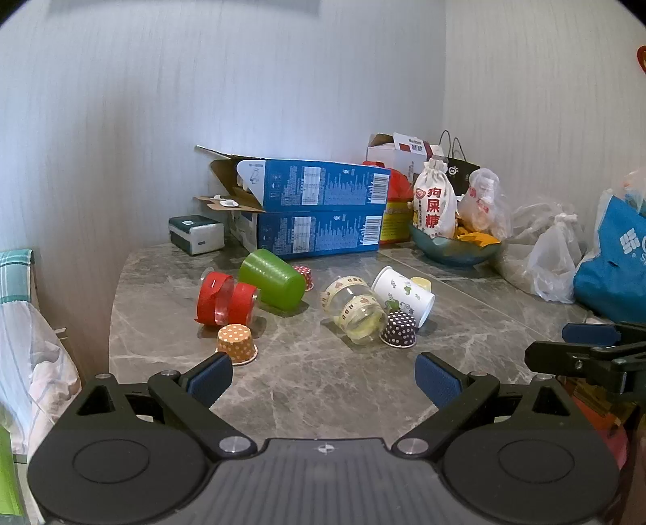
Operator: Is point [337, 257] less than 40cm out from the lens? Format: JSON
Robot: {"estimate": false}
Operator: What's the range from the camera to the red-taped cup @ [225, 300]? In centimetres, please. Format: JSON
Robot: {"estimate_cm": 34.1}
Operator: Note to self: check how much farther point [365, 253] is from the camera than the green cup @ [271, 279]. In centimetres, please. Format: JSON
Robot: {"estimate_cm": 28.8}
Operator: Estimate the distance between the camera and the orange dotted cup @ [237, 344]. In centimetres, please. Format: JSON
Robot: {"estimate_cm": 30.0}
